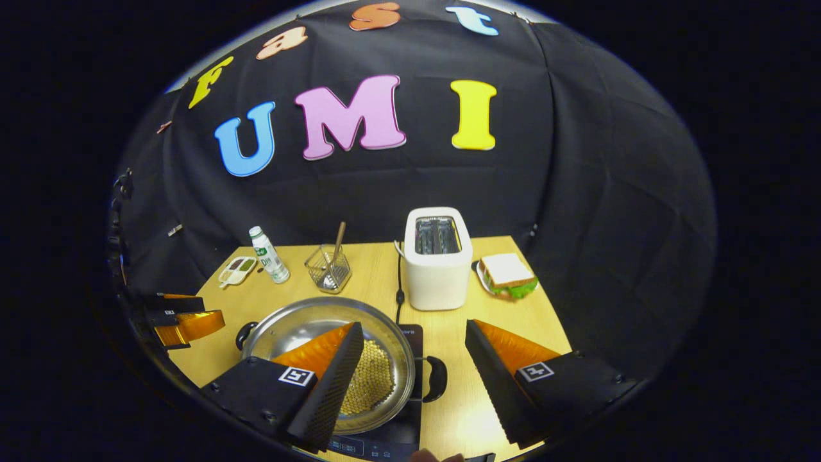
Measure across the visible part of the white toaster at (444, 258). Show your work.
True span ≈ 11.5 cm
Opposite edges: (405, 258), (471, 258)
Span in the image = 471 - 405 = 66 px
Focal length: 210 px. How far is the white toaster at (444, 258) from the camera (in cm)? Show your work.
Depth = focal length × true span / span in the image = 210 × 11.5 / 66 = 36.6 cm
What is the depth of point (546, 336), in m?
0.303
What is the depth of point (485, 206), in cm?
76.4
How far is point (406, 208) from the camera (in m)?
0.755
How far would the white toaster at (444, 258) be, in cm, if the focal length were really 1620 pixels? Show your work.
Depth = focal length × true span / span in the image = 1620 × 11.5 / 66 = 282.3 cm
